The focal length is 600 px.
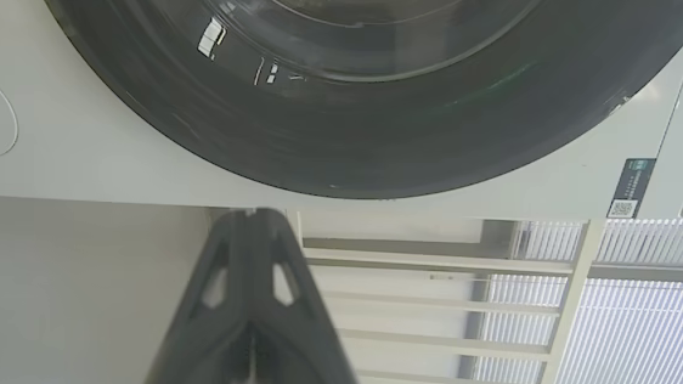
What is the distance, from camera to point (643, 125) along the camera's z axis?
0.479 meters

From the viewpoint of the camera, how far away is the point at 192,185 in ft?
1.752

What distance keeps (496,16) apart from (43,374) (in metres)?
0.742

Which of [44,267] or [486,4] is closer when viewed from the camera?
[486,4]

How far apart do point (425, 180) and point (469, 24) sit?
118 mm

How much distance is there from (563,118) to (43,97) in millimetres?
412

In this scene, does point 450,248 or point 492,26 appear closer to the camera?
point 492,26

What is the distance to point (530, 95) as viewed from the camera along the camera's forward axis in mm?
428

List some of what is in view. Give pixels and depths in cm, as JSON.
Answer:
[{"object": "door", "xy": [122, 37], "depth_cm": 39.2}]

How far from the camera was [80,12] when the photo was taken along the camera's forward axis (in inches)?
14.93

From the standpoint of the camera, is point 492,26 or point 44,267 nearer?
point 492,26

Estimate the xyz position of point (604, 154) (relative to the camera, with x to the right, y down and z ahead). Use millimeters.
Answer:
(206, -31, 496)

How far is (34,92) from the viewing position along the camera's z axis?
477 millimetres

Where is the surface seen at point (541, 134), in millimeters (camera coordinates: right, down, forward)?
(139, -41, 435)

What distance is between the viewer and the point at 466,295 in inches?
66.41

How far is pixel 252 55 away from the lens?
0.432 metres

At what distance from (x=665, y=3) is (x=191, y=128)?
324 mm

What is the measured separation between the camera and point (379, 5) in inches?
16.83
